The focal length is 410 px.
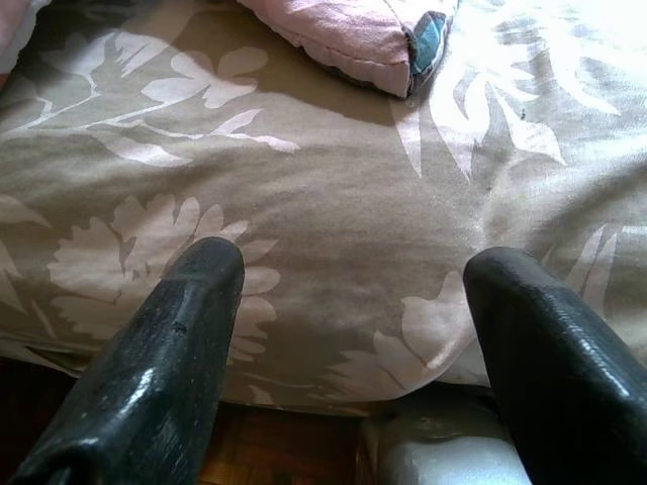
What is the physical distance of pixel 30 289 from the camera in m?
0.195

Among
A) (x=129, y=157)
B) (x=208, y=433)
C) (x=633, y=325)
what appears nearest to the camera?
(x=208, y=433)

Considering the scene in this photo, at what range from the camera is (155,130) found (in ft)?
0.609

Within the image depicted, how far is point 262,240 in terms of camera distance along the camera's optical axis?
173 mm

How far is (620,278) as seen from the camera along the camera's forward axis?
16.1 centimetres

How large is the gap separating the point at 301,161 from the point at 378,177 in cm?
3.4

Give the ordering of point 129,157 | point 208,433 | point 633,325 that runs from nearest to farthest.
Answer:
point 208,433
point 633,325
point 129,157

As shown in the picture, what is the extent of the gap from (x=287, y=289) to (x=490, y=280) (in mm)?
102

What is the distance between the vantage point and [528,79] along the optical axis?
0.648ft

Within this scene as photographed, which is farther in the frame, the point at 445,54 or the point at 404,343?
the point at 445,54

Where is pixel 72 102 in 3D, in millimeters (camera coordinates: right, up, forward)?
(-119, 66, 190)

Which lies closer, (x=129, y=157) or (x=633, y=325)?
(x=633, y=325)

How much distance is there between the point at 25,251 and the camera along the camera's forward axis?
0.189 metres

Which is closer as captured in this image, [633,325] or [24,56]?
[633,325]

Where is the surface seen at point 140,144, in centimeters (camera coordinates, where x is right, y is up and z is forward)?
(-8.4, 4.4, 18.3)

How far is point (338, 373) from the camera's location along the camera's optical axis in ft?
0.641

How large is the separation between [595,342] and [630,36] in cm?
21.4

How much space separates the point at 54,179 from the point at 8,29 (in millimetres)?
66

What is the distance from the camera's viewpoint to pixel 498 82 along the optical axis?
0.646 ft

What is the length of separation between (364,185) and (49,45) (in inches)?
6.90

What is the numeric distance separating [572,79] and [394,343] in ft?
0.498

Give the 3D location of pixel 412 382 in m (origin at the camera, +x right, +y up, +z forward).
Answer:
(0.039, -0.062, 0.180)

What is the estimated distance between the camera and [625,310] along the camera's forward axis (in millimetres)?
161
